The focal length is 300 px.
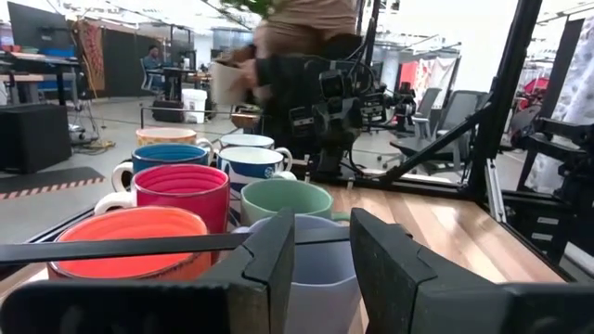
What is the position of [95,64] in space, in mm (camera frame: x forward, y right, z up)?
(4721, -3239, 1671)

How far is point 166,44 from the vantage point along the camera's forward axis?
4.847 metres

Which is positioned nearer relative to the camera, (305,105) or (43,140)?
(305,105)

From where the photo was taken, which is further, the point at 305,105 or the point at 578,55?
the point at 578,55

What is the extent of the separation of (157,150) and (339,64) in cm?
39.1

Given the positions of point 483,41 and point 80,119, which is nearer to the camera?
point 483,41

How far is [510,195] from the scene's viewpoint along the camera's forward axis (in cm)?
78.7

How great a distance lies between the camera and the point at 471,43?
3674mm

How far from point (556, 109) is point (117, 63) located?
5.727 metres

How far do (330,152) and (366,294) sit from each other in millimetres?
653

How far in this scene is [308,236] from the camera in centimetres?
15.4

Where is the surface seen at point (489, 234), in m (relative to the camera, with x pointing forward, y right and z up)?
(0.572, 0.366, -0.124)

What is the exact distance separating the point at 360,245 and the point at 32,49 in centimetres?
484.5

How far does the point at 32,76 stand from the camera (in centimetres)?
286.5

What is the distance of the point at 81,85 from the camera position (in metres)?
4.075

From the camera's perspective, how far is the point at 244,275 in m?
0.061

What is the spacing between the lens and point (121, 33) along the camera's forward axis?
4.794 meters
